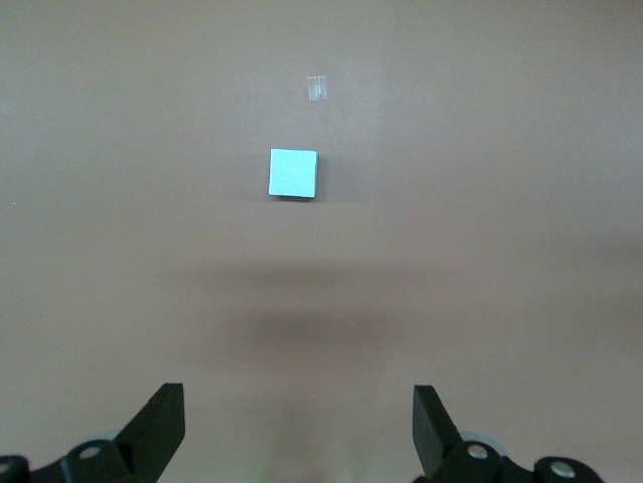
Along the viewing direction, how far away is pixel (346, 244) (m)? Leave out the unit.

0.59

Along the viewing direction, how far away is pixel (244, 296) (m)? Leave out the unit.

0.60

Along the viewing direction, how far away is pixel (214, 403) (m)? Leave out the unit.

0.64

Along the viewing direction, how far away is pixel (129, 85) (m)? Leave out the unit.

0.54

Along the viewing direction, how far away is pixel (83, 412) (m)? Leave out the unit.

0.64

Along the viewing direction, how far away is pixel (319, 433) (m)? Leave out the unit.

0.65

